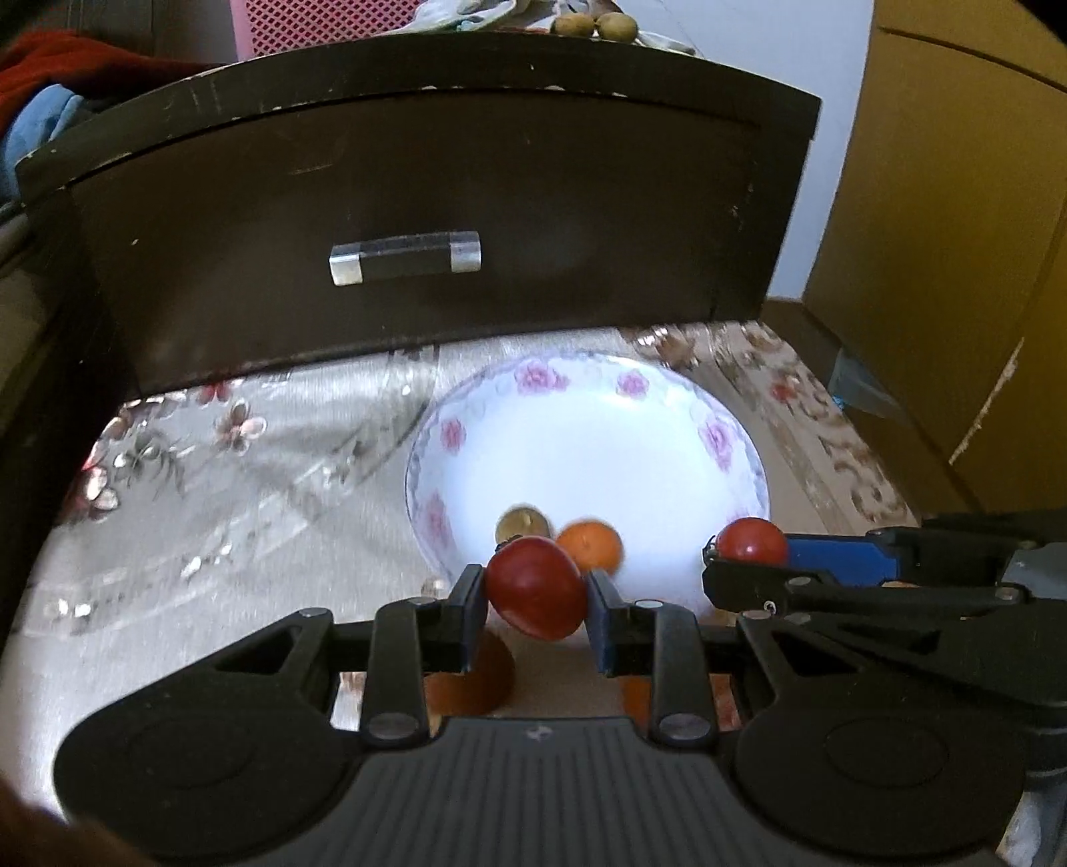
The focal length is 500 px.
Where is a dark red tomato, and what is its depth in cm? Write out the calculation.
Pixel: (535, 585)
Edges: (498, 550), (577, 628)
Size in pixels = sqrt((577 - 498)^2 + (628 - 550)^2) = 111 px
Real size: about 3.3 cm
Distance = focal length * real size / size in pixels = 500 * 3.3 / 111 = 14.9 cm
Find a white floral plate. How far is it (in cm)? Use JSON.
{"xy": [627, 443], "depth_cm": 27.9}
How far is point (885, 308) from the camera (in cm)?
62.7
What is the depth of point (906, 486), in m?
0.632
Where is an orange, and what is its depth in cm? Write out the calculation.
Pixel: (594, 546)
Edges: (574, 523), (615, 571)
Size in pixels = sqrt((615 - 574)^2 + (571 - 523)^2) = 63 px
Real size: about 2.8 cm
Distance = focal length * real size / size in pixels = 500 * 2.8 / 63 = 22.2 cm
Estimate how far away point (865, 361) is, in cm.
69.5
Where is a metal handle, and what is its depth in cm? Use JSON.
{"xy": [431, 251], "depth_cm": 26.0}
